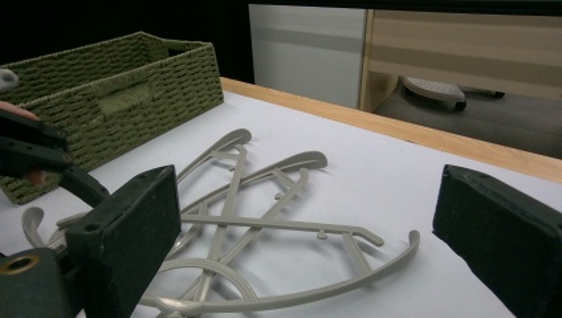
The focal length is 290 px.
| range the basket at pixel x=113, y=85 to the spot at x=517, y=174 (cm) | 56.9 |
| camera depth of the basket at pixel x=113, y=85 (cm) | 42.6 |
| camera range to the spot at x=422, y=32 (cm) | 124.9 |
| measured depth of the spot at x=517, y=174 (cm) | 36.5 |
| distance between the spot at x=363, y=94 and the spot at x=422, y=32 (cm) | 40.3 |
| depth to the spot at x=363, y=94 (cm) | 155.1 |
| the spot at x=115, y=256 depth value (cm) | 6.2 |
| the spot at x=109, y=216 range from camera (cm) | 6.5 |
